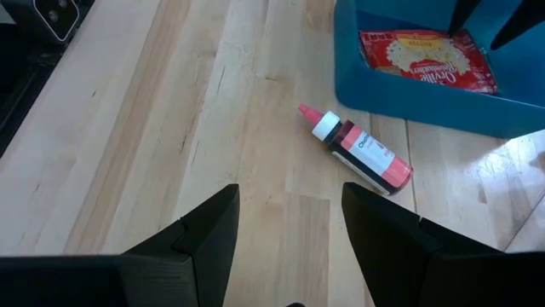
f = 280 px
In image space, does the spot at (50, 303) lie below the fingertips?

Yes.

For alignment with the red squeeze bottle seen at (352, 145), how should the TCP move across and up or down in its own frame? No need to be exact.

It's 6 cm to the right and 3 cm down in the gripper's frame.

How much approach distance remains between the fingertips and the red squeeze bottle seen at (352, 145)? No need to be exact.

Around 14 cm forward.

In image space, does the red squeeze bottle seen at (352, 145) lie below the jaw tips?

No.

